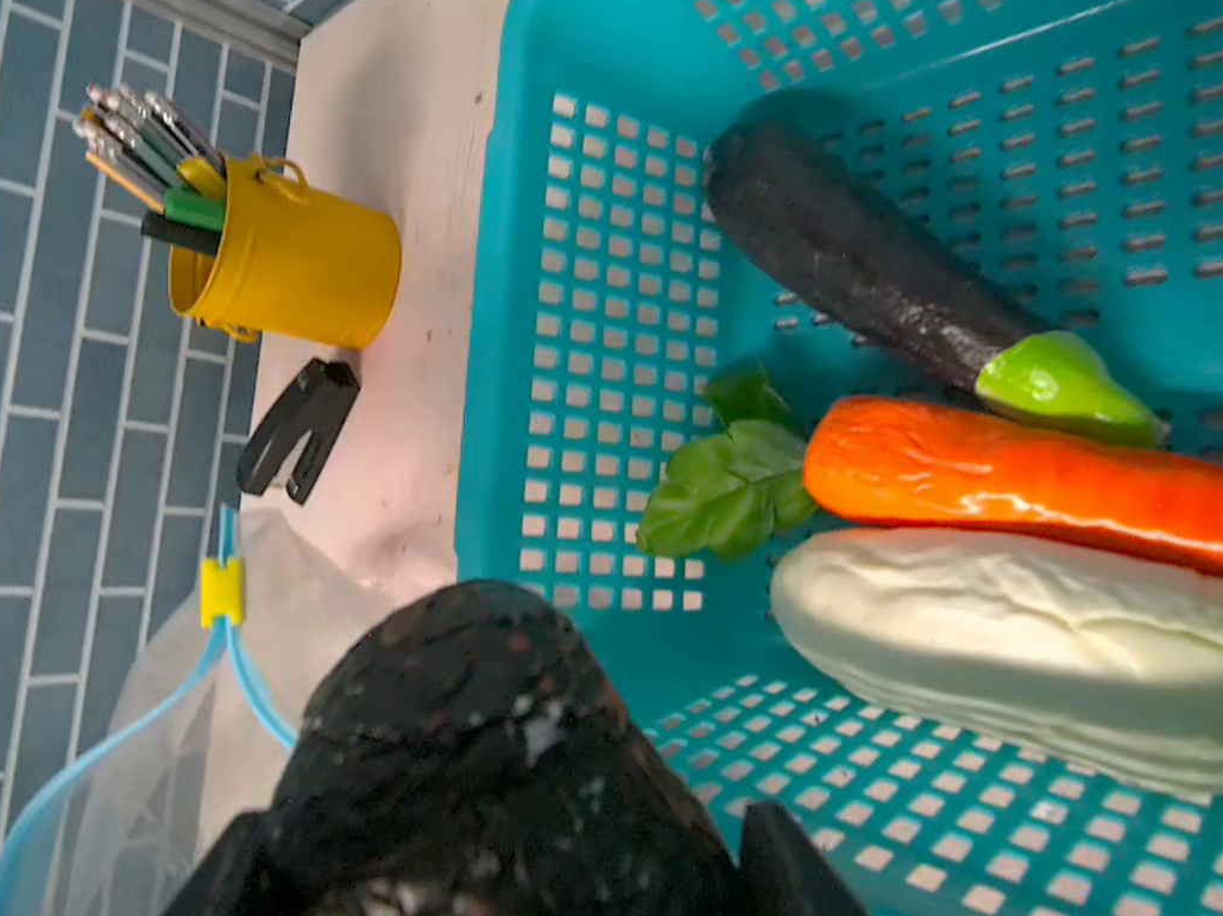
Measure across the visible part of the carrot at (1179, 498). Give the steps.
True size: about 2.3 cm
Edges: (1170, 561), (1186, 457)
Size in pixels = sqrt((1186 - 1170)^2 + (561 - 457)^2) = 105 px
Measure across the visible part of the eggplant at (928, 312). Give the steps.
True size: about 13.1 cm
Edges: (736, 123), (1041, 424)
Size in pixels = sqrt((1041 - 736)^2 + (424 - 123)^2) = 429 px
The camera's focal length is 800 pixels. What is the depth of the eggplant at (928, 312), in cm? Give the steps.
Depth = focal length * true size / size in pixels = 800 * 13.1 / 429 = 24.4 cm
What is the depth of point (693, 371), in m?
0.30
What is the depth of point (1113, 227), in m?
0.23
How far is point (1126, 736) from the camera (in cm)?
17.7
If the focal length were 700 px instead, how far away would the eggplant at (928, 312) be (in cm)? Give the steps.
Depth = focal length * true size / size in pixels = 700 * 13.1 / 429 = 21.4 cm
